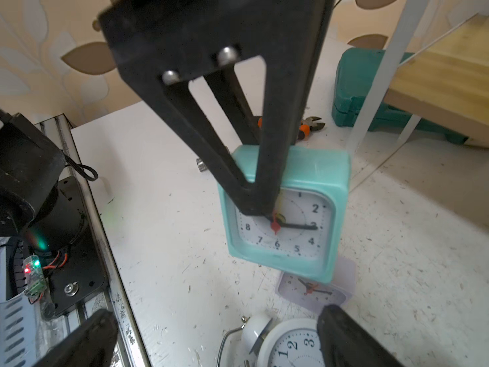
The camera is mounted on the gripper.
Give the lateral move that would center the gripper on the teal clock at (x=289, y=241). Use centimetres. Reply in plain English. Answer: Something like 4.2 centimeters right.
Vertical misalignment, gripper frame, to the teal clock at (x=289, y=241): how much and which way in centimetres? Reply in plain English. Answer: Moving 0.9 centimeters up aligns it.
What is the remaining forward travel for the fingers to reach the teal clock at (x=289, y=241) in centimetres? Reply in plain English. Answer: 4.1 centimeters forward.
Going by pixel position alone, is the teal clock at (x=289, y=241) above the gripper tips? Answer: Yes.
